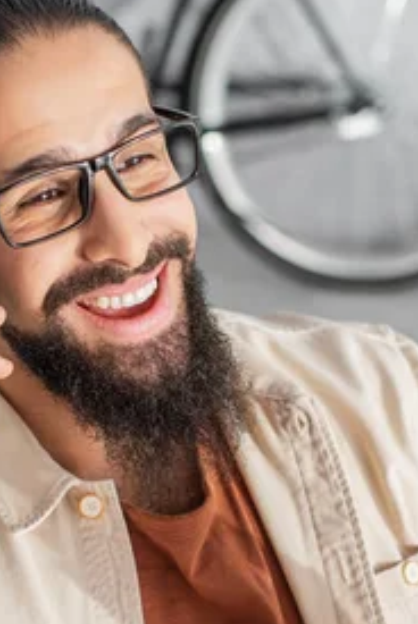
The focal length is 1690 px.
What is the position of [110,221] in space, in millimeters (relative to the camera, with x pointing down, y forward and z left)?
(-80, 1503, 88)

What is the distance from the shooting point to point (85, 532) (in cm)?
147

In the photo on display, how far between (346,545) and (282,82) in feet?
7.04

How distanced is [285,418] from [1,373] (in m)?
0.37

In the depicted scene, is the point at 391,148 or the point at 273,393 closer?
the point at 273,393

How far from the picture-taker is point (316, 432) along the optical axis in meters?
1.56

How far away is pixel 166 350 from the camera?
1547mm

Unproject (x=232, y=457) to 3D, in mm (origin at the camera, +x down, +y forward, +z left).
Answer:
(134, 1551, -22)

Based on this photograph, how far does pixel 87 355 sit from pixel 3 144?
0.66ft

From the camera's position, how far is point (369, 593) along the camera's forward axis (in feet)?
4.88

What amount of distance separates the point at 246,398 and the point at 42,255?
9.4 inches

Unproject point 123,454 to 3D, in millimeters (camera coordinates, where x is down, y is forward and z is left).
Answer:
(129, 1522, 77)

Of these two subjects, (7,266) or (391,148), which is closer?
(7,266)

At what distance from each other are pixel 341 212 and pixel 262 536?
2277 millimetres

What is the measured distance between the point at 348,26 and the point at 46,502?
226 cm

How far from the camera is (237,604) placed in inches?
58.0

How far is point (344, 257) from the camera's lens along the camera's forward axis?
3.69 metres

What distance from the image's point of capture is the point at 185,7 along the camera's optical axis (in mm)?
3451

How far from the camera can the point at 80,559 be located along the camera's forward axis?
1457 mm

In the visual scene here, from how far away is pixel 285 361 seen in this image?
1668 millimetres

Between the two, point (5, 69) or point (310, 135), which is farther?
point (310, 135)
